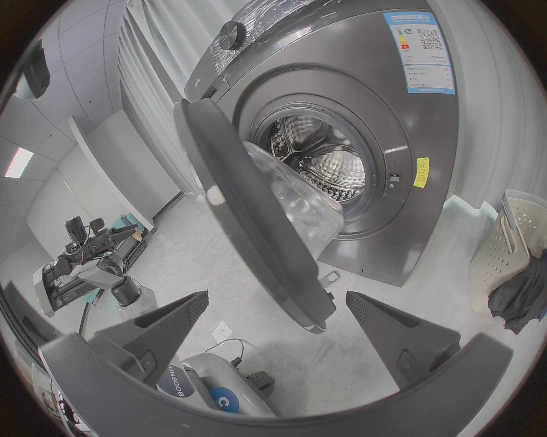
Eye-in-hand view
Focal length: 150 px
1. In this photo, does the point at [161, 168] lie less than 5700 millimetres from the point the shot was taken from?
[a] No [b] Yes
b
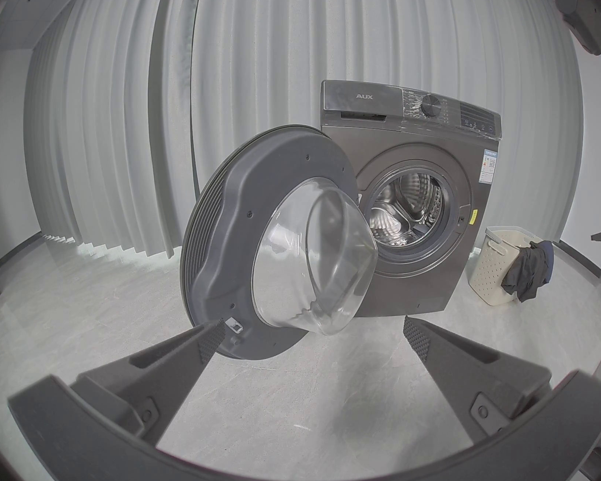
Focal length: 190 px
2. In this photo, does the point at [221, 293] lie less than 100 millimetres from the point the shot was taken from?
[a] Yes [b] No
b
